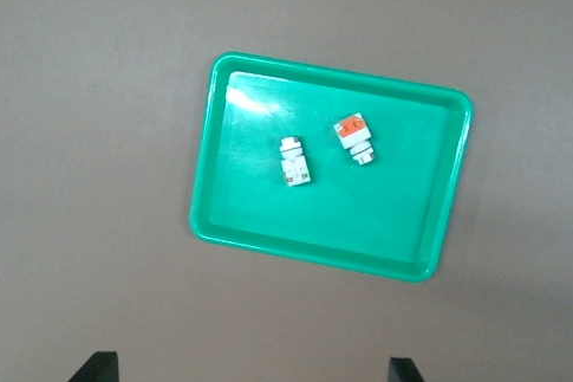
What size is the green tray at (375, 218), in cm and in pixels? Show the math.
Physical size ≈ 33.6 cm
Edge pixels: (201, 145), (454, 189)
Size in pixels = √((454 - 201)² + (189 - 145)²) = 257 px
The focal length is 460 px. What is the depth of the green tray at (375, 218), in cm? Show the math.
Distance from the camera = focal length × physical size / size in pixels = 460 × 33.6 / 257 = 60.1 cm
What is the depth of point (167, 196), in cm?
64.9
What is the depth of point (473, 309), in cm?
63.6
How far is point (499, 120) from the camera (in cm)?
59.4
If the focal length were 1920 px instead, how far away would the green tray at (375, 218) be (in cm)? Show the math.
Distance from the camera = focal length × physical size / size in pixels = 1920 × 33.6 / 257 = 251.0 cm
